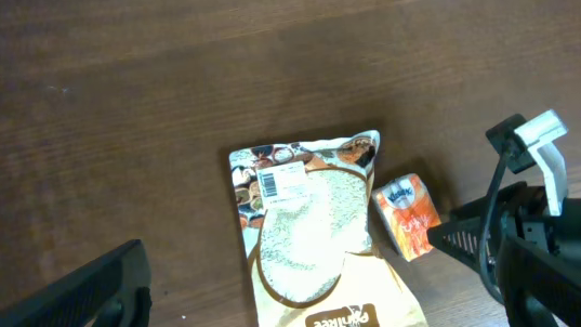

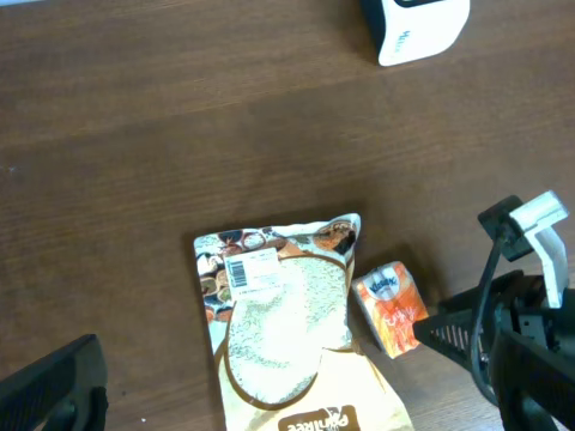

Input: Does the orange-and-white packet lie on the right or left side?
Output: right
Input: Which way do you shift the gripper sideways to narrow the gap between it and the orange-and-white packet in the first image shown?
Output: right
